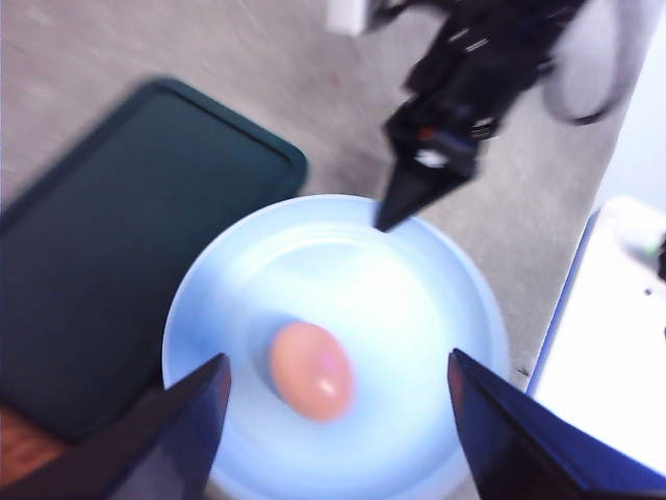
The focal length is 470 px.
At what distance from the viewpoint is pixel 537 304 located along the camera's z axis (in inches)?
14.53

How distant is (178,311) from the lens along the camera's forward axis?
27.3cm

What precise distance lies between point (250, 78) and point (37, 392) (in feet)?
0.980

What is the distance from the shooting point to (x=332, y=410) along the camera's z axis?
0.269 metres

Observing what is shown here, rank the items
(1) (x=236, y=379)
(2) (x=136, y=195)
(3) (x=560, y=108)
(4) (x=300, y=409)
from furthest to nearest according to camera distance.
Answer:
(3) (x=560, y=108) > (2) (x=136, y=195) > (1) (x=236, y=379) > (4) (x=300, y=409)

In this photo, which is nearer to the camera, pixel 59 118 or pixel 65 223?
pixel 65 223

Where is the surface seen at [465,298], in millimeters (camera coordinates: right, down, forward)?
(80, 33, 318)

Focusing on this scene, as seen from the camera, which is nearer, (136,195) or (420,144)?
(420,144)

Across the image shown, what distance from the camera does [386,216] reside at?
0.302m

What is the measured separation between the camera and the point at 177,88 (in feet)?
1.341

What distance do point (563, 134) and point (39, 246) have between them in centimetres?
45.2

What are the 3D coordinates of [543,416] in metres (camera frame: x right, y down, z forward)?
(0.037, 0.032, 0.090)

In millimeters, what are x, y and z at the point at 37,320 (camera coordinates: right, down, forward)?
(-203, 47, 312)

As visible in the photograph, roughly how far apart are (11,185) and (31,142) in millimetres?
41

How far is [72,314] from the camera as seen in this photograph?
31.7 centimetres

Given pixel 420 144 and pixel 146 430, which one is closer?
pixel 146 430

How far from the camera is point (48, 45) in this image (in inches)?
16.43

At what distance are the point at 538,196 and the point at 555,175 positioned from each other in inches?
1.23

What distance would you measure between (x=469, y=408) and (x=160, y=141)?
0.353 m

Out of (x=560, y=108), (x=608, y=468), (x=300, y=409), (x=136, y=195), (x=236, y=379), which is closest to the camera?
(x=608, y=468)

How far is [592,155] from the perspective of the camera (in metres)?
0.445

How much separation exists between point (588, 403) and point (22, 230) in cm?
42.0

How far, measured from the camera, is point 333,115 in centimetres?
42.6
